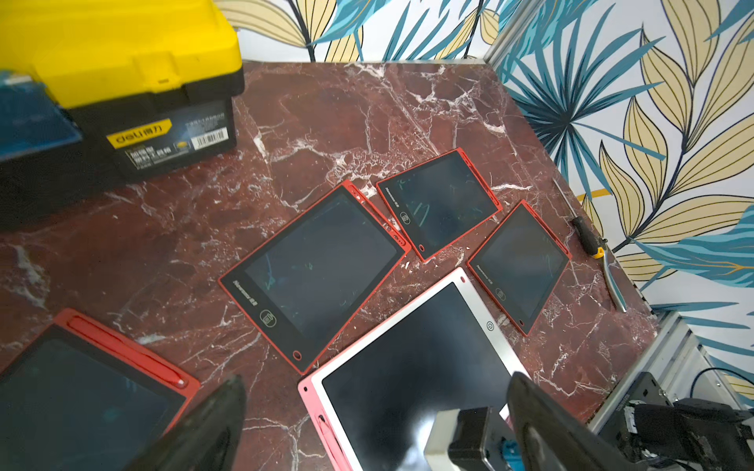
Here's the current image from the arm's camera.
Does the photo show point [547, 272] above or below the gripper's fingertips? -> Above
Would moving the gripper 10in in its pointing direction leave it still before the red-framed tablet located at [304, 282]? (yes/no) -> No
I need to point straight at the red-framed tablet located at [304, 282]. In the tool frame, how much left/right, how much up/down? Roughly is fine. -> Left: 9cm and down: 11cm
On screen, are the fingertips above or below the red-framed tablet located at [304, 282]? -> Below
